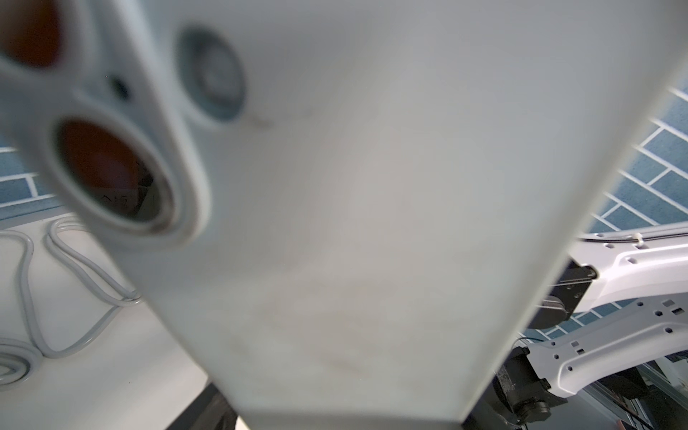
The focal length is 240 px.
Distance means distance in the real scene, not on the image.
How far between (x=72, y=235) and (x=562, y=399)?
745 millimetres

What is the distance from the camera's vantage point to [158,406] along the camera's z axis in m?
0.27

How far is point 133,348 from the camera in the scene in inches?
11.58

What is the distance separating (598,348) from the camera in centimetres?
31.7

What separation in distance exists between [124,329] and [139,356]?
0.04 metres

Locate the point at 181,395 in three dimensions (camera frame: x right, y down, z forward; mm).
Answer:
(-184, 185, 285)

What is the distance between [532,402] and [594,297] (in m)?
0.23

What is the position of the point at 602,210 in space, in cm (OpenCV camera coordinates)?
(67.1, -4.3, 60.7)

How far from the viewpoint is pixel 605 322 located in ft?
1.06

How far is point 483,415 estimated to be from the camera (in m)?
0.08

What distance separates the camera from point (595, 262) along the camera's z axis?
224 mm

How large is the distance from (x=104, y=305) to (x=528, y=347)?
2.015 ft

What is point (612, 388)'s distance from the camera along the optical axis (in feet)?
2.13

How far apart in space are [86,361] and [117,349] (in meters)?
0.03

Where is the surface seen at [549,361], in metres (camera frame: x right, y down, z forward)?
(0.312, 0.181, 0.352)

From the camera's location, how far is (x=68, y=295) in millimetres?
301

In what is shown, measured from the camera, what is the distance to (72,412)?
24.0 cm
